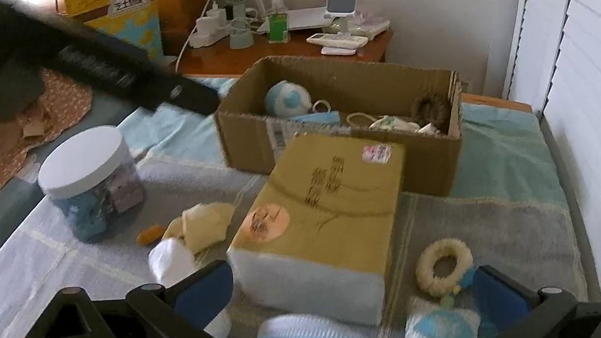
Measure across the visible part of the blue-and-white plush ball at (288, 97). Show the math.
True span ~ 5.0 cm
Endpoints: (264, 102), (310, 94)
Span in pixels = sqrt((310 - 264)**2 + (102 - 94)**2) = 47 px
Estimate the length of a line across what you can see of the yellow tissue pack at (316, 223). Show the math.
True span ~ 9.2 cm
Endpoints: (247, 213), (391, 235)
Span in pixels = sqrt((391 - 247)**2 + (235 - 213)**2) = 146 px
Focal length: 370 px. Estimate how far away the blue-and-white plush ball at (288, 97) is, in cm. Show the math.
Distance from the camera = focal length * true span / span in pixels = 370 * 5.0 / 47 = 39.4 cm
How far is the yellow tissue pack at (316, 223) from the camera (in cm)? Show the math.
Distance from the camera = focal length * true span / span in pixels = 370 * 9.2 / 146 = 23.3 cm
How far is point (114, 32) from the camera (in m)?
0.74
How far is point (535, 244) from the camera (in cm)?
27.5
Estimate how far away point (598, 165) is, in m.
0.30
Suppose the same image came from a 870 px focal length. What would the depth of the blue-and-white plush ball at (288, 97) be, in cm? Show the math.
Distance from the camera = focal length * true span / span in pixels = 870 * 5.0 / 47 = 92.6 cm
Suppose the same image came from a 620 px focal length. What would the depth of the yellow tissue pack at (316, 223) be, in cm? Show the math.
Distance from the camera = focal length * true span / span in pixels = 620 * 9.2 / 146 = 39.1 cm
